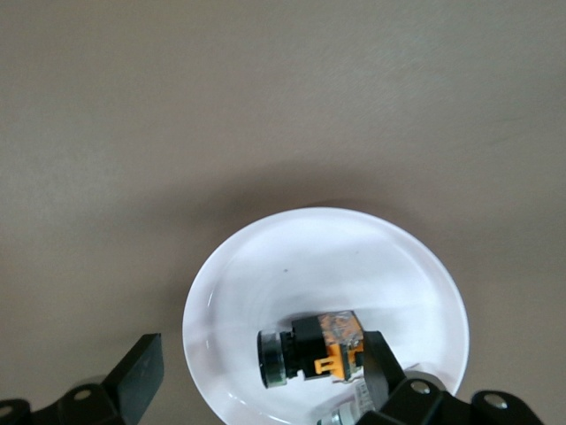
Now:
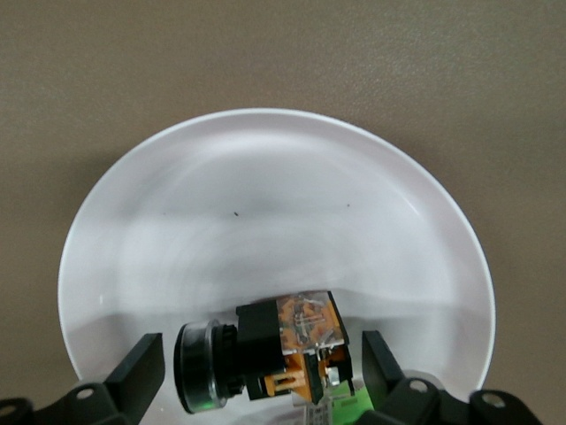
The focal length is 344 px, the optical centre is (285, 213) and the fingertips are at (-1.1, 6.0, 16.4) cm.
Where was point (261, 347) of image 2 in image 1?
[311, 342]
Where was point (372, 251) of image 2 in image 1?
[378, 278]
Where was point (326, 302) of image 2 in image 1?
[351, 317]
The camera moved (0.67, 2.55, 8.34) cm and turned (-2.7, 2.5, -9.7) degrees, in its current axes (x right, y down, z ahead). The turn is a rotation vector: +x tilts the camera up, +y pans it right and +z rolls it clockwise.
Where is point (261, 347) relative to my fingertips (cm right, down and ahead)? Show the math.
Match in image 1: (311, 342)
Lens distortion: too large to triangulate
Depth by eye ≈ 12.9 cm
Right of the camera = (x - centre x) · depth / focal length = (261 - 285) · 12.9 / 344 = -0.9 cm
Down from the camera = (y - centre y) · depth / focal length = (347 - 213) · 12.9 / 344 = 5.0 cm
From the fingertips = (right, down, depth) - fingertips = (-0.9, 5.0, 12.9) - (-1.1, 6.0, 16.4) = (0.2, -1.0, -3.5) cm
Between the fingers? maybe
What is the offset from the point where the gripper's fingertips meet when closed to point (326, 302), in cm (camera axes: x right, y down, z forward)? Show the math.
Match in image 1: (351, 317)
Lens distortion: small
Without the rotation = (351, 317) rotated by (2.7, -2.5, 9.7) degrees = (318, 307)
Shift in x = 318 - 326 = -8 px, too small to triangulate
Depth by eye ≈ 14.7 cm
Right of the camera = (x - centre x) · depth / focal length = (326 - 285) · 14.7 / 344 = 1.8 cm
Down from the camera = (y - centre y) · depth / focal length = (302 - 213) · 14.7 / 344 = 3.8 cm
From the fingertips = (right, down, depth) - fingertips = (1.8, 3.8, 14.7) - (-1.1, 6.0, 16.4) = (2.9, -2.2, -1.7) cm
Between the fingers? no
